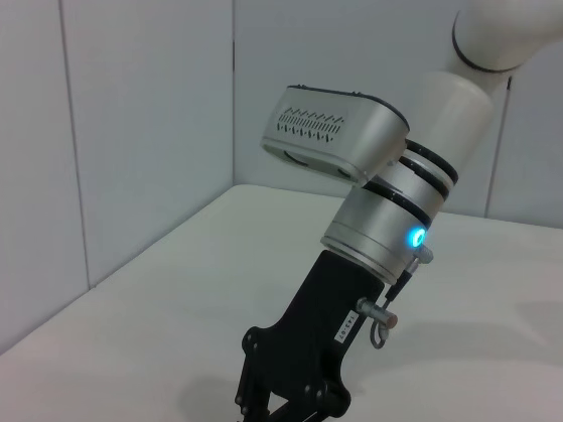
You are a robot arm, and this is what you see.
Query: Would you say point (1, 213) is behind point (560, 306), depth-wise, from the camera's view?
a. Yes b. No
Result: b
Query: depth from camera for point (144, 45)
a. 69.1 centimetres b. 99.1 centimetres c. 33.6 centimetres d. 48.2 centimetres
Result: a
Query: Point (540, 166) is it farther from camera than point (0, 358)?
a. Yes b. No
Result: a
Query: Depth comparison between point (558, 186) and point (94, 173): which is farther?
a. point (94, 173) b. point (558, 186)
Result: b
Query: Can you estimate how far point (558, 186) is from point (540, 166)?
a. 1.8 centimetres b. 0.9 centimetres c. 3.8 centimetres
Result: c
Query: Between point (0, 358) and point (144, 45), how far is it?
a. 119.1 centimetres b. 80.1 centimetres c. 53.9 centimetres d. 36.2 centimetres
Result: d
